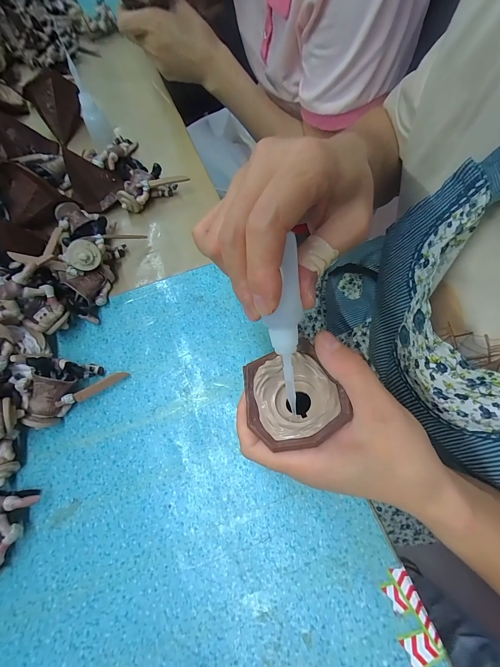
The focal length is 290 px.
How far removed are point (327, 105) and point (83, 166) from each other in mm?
290

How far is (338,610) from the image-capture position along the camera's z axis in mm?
201

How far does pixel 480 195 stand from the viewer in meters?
0.185

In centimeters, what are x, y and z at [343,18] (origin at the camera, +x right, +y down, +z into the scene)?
(9.2, -30.8, 28.4)

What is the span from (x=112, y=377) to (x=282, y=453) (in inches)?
6.67

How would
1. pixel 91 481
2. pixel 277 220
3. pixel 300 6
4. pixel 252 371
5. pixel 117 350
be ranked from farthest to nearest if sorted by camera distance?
pixel 300 6 > pixel 117 350 > pixel 91 481 > pixel 252 371 > pixel 277 220

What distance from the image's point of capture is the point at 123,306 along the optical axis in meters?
0.297

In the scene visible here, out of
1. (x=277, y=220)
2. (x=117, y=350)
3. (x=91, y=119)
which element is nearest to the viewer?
(x=277, y=220)

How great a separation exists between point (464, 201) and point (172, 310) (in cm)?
25.3

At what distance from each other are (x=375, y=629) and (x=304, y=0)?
0.547 meters

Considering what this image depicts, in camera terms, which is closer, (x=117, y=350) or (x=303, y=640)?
(x=303, y=640)

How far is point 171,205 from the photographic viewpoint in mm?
342

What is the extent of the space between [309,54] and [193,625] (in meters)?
0.547

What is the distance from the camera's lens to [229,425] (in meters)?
0.250

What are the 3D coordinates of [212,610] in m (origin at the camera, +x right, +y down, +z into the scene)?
(-0.026, 0.194, 0.203)

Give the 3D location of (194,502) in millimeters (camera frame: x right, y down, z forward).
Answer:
(-44, 133, 228)

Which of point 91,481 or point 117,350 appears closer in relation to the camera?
point 91,481

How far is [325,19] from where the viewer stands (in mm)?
293

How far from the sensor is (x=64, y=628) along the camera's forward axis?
0.663 feet

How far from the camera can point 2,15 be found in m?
0.444

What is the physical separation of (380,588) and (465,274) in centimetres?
23.0

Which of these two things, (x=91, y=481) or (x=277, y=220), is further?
(x=91, y=481)

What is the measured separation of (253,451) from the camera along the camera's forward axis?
0.179 metres
